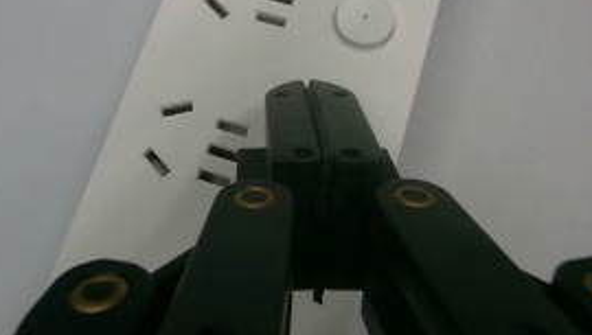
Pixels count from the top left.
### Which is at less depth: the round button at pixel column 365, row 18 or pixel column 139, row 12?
The round button at pixel column 365, row 18

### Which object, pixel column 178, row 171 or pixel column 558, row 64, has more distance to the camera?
Pixel column 558, row 64

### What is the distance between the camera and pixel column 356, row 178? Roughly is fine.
8 centimetres

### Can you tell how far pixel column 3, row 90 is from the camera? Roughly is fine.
15 centimetres

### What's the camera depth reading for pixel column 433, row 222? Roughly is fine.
7 centimetres

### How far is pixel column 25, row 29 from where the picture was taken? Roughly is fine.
15 centimetres

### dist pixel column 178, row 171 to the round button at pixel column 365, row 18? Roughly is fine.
6 centimetres

